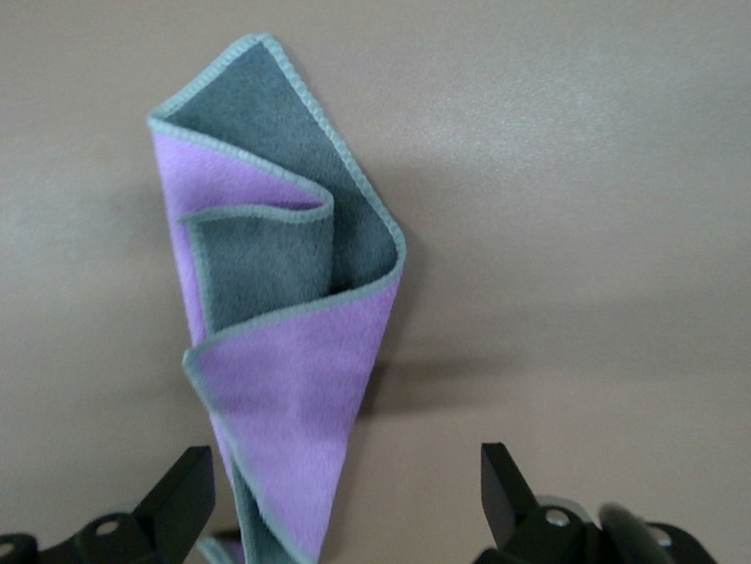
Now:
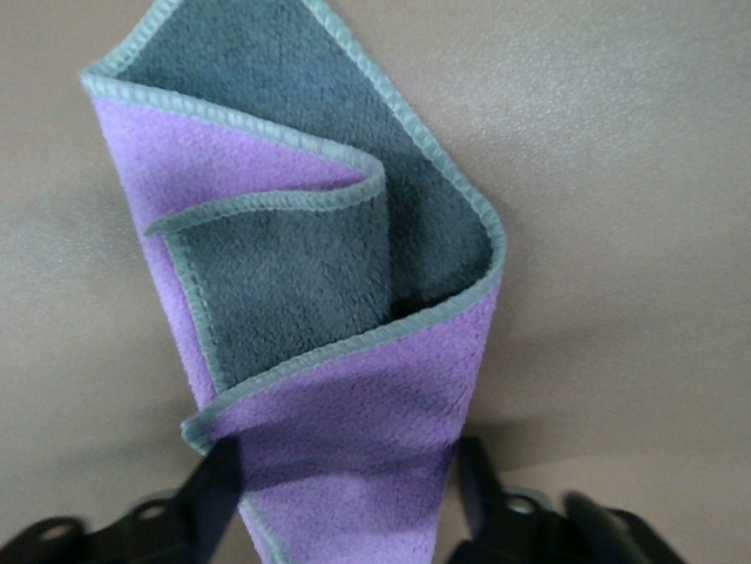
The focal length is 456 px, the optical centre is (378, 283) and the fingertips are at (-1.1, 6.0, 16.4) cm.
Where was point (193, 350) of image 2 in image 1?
[194, 304]
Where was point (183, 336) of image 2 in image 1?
[189, 294]
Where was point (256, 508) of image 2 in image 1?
[224, 419]
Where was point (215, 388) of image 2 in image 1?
[206, 331]
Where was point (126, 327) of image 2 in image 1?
[148, 284]
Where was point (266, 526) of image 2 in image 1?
[230, 432]
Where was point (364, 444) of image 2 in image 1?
[302, 378]
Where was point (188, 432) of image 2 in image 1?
[186, 360]
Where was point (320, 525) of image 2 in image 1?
[268, 433]
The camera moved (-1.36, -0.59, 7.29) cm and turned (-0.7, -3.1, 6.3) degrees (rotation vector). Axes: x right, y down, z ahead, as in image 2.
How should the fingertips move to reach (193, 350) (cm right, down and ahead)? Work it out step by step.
In image 1: (194, 304)
Lens distortion: small
Corrected for the turn = (194, 304) rotated by (0.7, 3.1, -6.3) degrees = (225, 316)
Disparity in y = 316 - 350 = -34 px
Pixels from centre = 316 - 283 = 33 px
Depth = (focal length * move down - pixels from centre * move ahead) / disparity = (456 * (-0.59) - 33 * 7.29) / (-34) = (-269.04 - 240.57) / (-34) = -509.61 / (-34) = 15.0 cm
Right of the camera = (x - centre x) * depth / focal length = (193 - 378) * 15.0 / 456 = -6.1 cm
Down from the camera = (y - centre y) * depth / focal length = (350 - 283) * 15.0 / 456 = 2.2 cm
Offset = (right, down, depth) - fingertips = (-6.1, 2.2, 15.0) - (-1.1, 6.0, 16.4) = (-5.0, -3.8, -1.4) cm
Between the fingers? no
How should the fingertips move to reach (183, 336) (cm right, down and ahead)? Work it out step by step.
In image 1: (189, 294)
Lens distortion: small
Corrected for the turn = (189, 294) rotated by (0.7, 3.1, -6.3) degrees = (219, 307)
Disparity in x = 219 - 183 = 36 px
Pixels from centre = 219 - 378 = -159 px
Depth = (focal length * move right - pixels from centre * move ahead) / disparity = (456 * (-1.36) - (-159) * 7.29) / 36 = (-620.16 - (-1159.11)) / 36 = 538.95 / 36 = 15.0 cm
Right of the camera = (x - centre x) * depth / focal length = (183 - 378) * 15.0 / 456 = -6.4 cm
Down from the camera = (y - centre y) * depth / focal length = (336 - 283) * 15.0 / 456 = 1.7 cm
Offset = (right, down, depth) - fingertips = (-6.4, 1.7, 15.0) - (-1.1, 6.0, 16.4) = (-5.3, -4.3, -1.4) cm
Between the fingers? no
